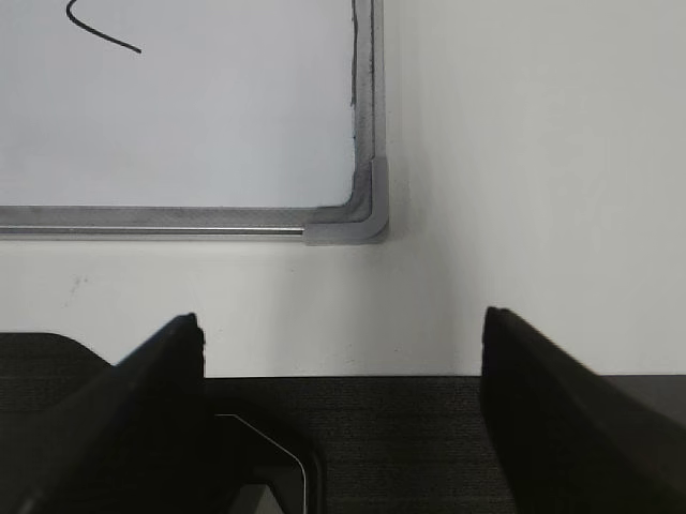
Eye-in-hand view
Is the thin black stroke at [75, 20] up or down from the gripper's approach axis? up
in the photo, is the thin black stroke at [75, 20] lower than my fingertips no
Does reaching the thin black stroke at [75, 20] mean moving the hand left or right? left
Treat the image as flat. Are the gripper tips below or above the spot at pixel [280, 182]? below
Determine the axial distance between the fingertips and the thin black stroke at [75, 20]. around 0.252 m
